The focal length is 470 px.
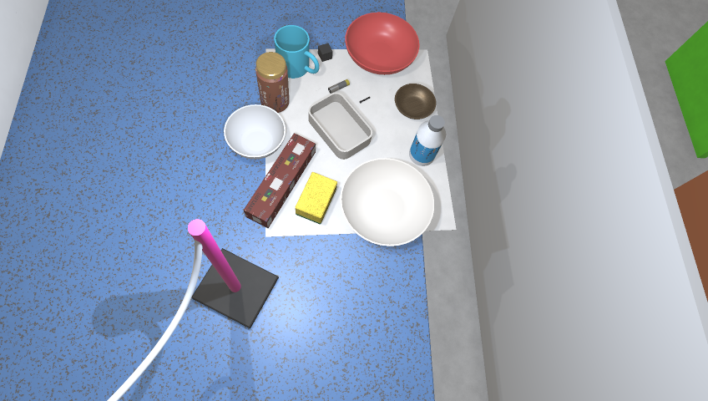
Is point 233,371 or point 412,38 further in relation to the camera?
point 412,38

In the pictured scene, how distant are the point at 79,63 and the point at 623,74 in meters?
1.128

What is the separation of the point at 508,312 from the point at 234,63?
3.346 feet

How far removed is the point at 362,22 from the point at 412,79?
18.1 centimetres

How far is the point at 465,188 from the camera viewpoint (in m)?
1.793

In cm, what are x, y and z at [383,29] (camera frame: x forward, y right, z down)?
(113.5, 7.2, -41.2)

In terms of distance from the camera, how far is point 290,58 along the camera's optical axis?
3.324 ft

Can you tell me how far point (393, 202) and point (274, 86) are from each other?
1.105 ft

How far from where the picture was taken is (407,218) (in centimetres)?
96.3

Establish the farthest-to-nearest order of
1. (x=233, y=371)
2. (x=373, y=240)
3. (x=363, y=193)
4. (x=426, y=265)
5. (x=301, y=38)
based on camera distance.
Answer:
1. (x=426, y=265)
2. (x=301, y=38)
3. (x=363, y=193)
4. (x=373, y=240)
5. (x=233, y=371)

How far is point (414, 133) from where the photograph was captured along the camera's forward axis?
104.8cm

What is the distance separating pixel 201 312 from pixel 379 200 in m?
0.406

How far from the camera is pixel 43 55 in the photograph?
3.409ft

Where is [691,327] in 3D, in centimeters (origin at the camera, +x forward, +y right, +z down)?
(72.0, 51.7, 19.4)

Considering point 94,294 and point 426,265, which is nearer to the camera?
point 94,294

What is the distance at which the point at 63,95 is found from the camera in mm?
1005

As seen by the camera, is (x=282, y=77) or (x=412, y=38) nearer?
(x=282, y=77)

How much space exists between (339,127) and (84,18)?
647 millimetres

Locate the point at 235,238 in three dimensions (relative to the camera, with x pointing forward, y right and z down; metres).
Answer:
(0.919, -0.232, 0.074)

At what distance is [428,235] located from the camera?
1.724 m

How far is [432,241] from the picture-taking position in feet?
5.633

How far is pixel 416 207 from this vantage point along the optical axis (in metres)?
0.968

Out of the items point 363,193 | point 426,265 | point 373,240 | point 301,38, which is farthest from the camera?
point 426,265
